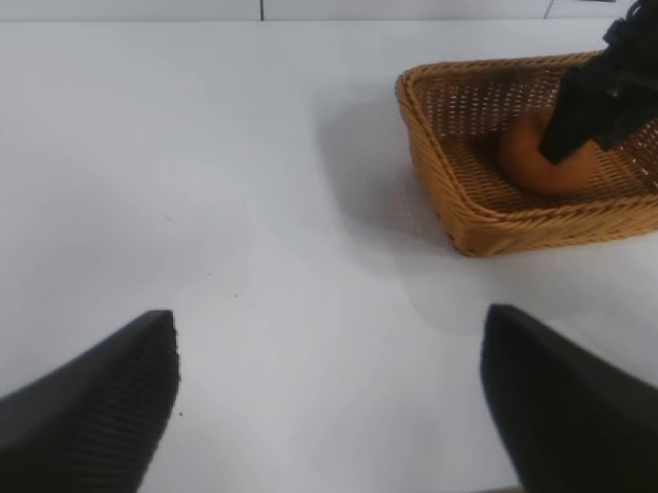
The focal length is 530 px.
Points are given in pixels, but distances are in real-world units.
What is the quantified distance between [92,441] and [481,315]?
0.377 meters

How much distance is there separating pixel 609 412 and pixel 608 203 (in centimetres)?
36.1

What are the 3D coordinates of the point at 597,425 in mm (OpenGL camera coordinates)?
(38, -26, -77)

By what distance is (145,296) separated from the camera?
0.415 meters

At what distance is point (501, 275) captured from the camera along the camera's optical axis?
0.452 m

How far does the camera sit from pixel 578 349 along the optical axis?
9.7cm

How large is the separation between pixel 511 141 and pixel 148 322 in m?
0.454

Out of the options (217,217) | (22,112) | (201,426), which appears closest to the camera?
(201,426)

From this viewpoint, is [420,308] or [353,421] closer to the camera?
[353,421]

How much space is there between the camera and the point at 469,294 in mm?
438

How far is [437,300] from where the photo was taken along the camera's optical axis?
432 millimetres

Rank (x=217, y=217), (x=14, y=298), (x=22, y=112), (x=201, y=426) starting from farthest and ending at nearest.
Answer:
(x=22, y=112)
(x=217, y=217)
(x=14, y=298)
(x=201, y=426)

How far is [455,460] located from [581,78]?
0.956 ft

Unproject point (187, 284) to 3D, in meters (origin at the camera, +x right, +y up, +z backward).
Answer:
(-0.112, -0.030, -0.425)

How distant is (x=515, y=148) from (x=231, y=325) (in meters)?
0.301

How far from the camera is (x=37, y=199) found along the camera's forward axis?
0.468m

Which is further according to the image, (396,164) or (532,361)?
(396,164)

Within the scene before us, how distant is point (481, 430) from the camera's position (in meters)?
0.370

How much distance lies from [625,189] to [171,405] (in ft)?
1.677

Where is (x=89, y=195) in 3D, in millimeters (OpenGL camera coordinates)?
(-212, 46, -474)

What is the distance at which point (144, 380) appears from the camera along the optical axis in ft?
0.344

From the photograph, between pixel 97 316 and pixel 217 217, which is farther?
pixel 217 217

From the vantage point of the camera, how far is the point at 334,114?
1.868 feet
